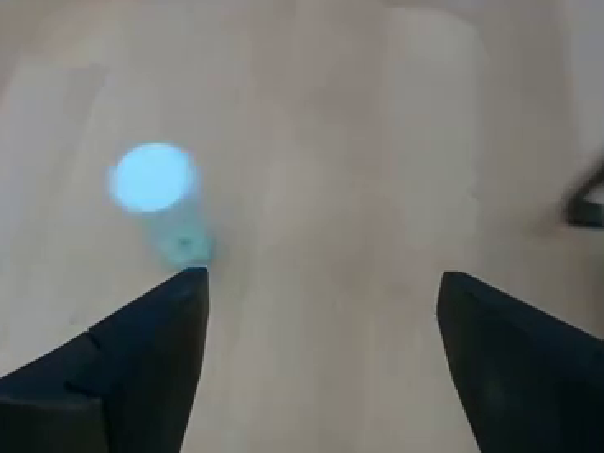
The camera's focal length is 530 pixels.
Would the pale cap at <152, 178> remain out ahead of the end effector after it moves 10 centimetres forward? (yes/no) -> no
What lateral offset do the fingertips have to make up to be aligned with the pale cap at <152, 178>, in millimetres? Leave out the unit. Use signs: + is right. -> -52
